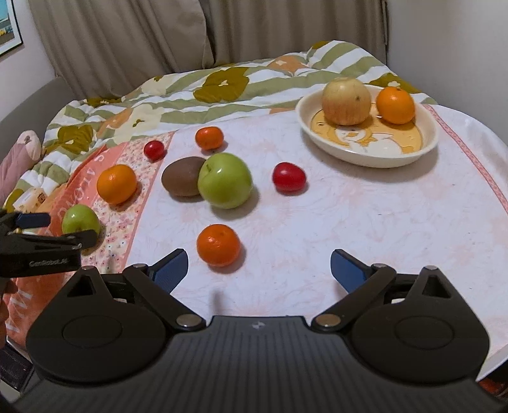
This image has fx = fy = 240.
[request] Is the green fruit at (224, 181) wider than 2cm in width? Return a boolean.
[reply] True
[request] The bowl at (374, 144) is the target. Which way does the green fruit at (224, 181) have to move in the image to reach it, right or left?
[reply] right
